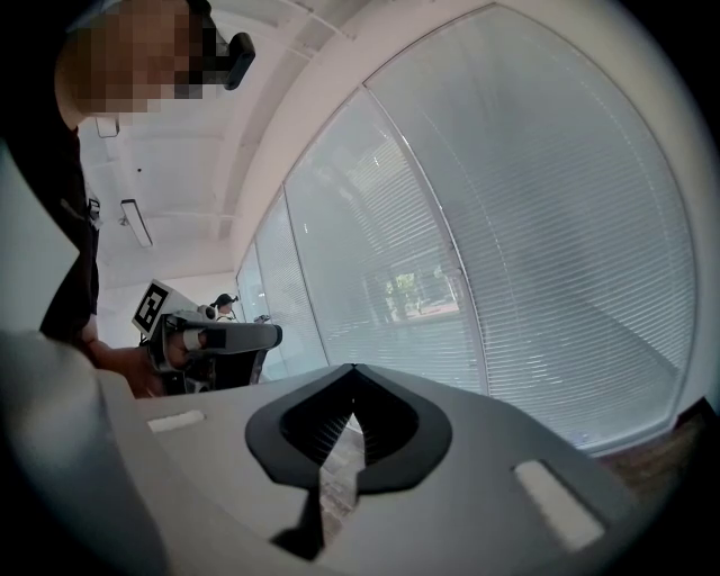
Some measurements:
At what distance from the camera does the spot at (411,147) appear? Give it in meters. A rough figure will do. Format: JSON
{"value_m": 0.7}
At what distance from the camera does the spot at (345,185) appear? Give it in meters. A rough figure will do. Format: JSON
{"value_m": 1.0}
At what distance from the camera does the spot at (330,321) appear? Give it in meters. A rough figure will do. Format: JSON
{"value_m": 1.2}
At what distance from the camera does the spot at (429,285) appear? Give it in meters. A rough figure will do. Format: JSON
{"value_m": 0.7}
